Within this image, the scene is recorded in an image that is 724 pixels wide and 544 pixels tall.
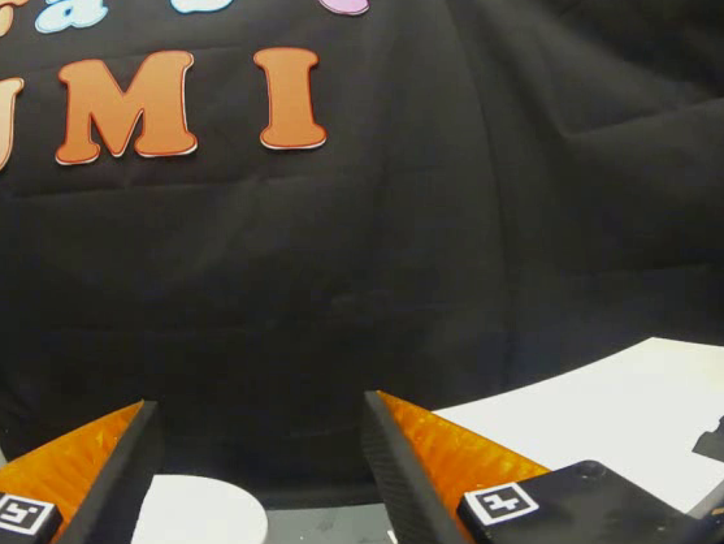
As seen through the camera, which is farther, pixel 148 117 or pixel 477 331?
pixel 477 331

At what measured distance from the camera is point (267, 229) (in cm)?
106.4

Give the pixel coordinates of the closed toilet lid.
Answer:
(193, 540)

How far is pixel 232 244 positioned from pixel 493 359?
87.7cm

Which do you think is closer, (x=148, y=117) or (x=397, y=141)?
(x=148, y=117)

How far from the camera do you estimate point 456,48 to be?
44.57 inches

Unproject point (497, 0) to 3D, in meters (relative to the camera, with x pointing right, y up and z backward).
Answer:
(0.519, 0.961, -1.034)

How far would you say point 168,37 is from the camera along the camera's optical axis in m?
0.916

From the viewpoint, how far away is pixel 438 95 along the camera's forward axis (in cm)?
113.0

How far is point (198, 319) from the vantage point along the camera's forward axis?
1055mm

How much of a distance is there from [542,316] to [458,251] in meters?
0.352

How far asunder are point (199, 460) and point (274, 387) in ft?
1.287

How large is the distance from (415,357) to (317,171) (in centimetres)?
66.7

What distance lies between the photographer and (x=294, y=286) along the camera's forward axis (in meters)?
1.102

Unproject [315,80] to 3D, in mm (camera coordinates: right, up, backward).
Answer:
(-108, 610, -1053)

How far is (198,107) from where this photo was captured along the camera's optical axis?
3.187 feet

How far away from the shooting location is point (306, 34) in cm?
103.1
